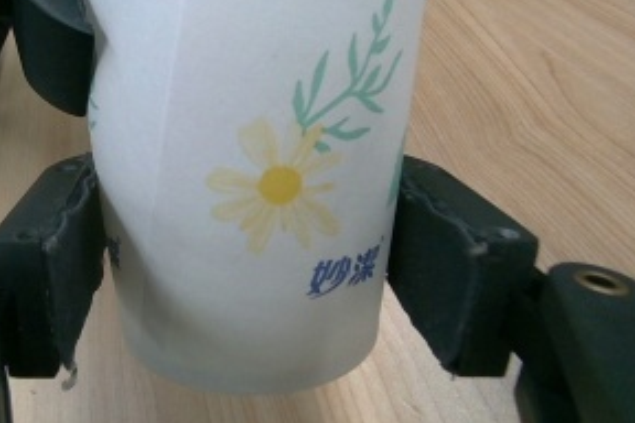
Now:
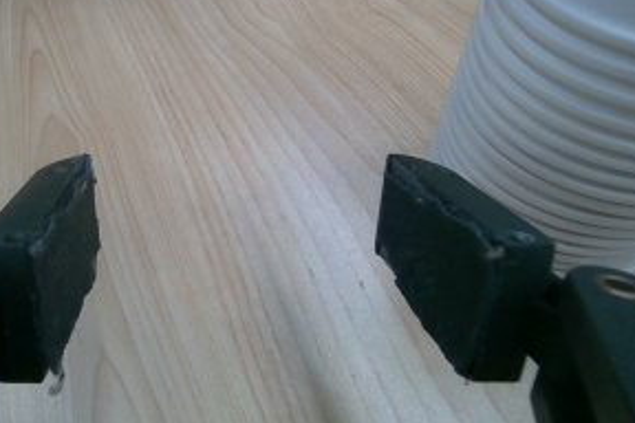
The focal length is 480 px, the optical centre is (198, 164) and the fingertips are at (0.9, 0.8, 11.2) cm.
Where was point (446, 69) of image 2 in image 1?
[622, 235]
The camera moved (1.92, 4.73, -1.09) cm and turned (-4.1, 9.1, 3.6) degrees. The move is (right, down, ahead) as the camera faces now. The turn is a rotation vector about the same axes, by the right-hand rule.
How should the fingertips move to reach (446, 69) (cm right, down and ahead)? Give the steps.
Match in image 1: (622, 235)
Lens distortion: small
Without the rotation = (622, 235) rotated by (4.1, -9.1, -3.6) degrees = (502, 173)
Parallax in y = 173 − 69 = 104 px
Pixels from centre = 173 − 164 = 9 px
Depth = (focal length × move down − pixels from centre × move ahead) / parallax = (480 × 4.73 − 9 × (-1.09)) / 104 = (2270.4 − (-9.81)) / 104 = 2280.21 / 104 = 21.9 cm
Right of the camera = (x − centre x) × depth / focal length = (446 − 198) × 21.9 / 480 = 11.3 cm
Down from the camera = (y − centre y) × depth / focal length = (69 − 164) × 21.9 / 480 = -4.3 cm
From the fingertips = (right, down, depth) − fingertips = (11.3, -4.3, 21.9) − (0.9, 0.8, 11.2) = (10.4, -5.1, 10.7) cm
If I closed now, would that point be between the fingertips? no
